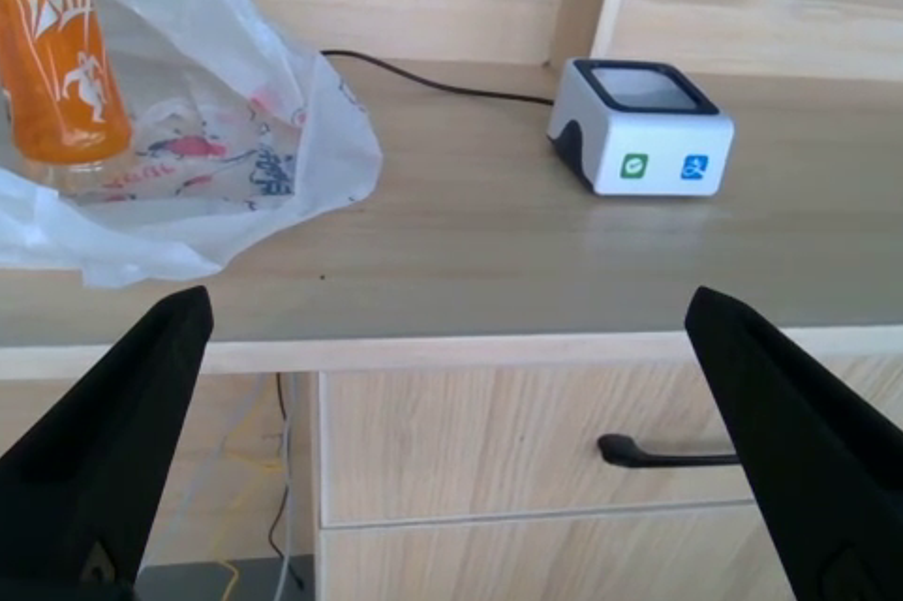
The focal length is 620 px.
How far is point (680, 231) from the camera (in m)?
0.398
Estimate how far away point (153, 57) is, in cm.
50.5
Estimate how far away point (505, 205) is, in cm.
41.2
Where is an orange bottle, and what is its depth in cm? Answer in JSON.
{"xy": [47, 44], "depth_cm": 34.1}
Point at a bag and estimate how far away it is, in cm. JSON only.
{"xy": [256, 149], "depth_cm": 44.2}
